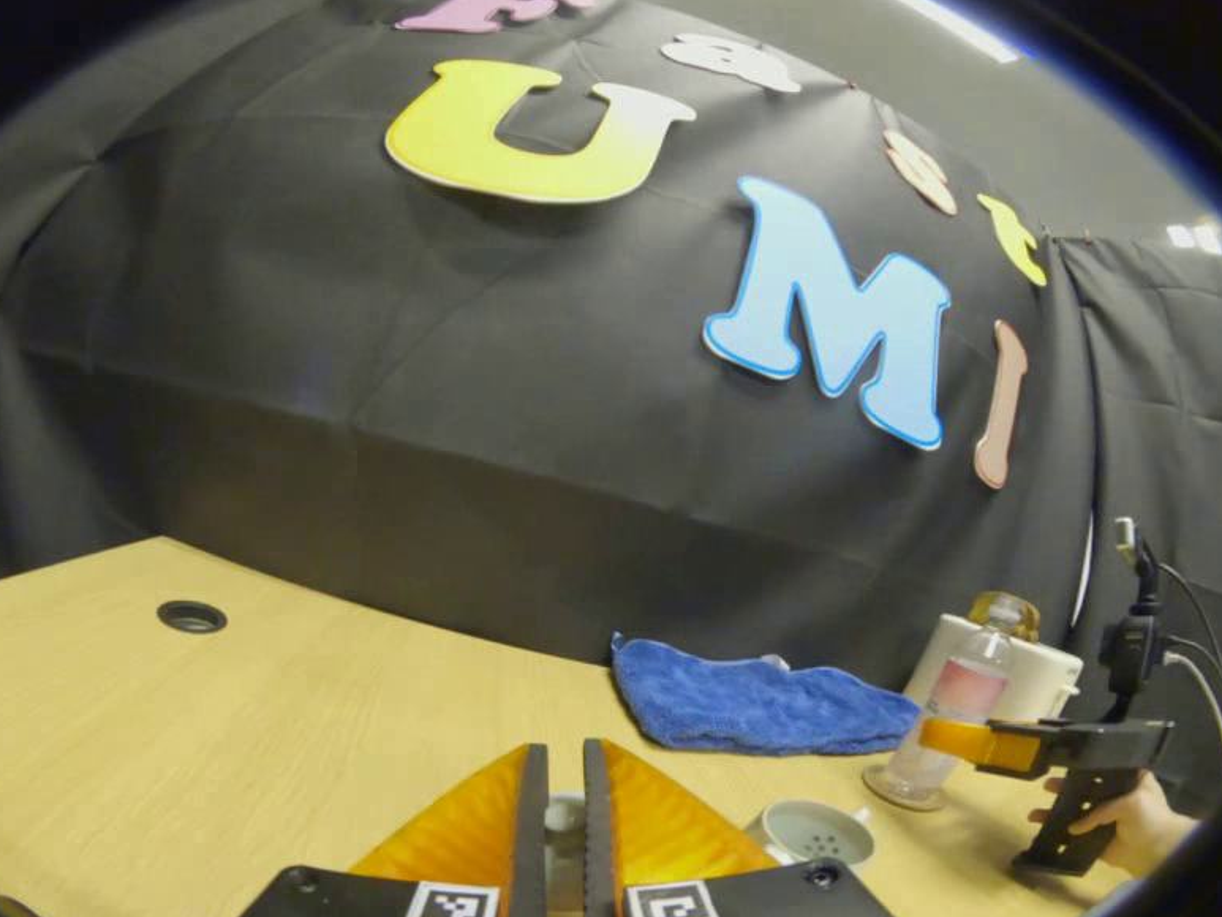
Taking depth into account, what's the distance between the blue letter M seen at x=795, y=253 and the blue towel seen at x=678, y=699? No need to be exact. approximately 59 centimeters
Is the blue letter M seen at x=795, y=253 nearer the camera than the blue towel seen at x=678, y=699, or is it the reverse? the blue towel
